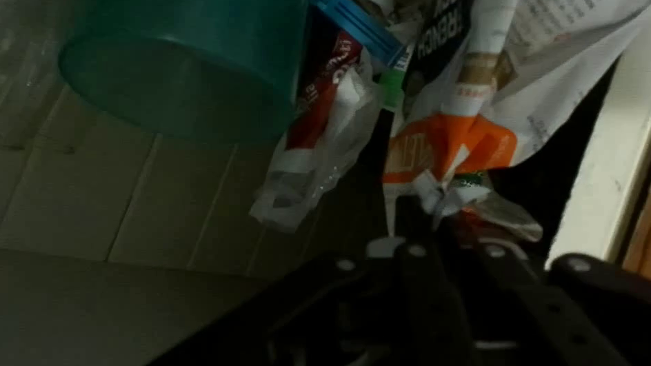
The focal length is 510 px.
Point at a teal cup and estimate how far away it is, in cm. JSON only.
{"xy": [179, 57], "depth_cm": 16.7}
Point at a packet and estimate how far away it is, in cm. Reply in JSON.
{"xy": [538, 19], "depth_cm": 15.6}
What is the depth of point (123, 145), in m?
0.383
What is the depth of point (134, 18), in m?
0.157
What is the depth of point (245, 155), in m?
0.479
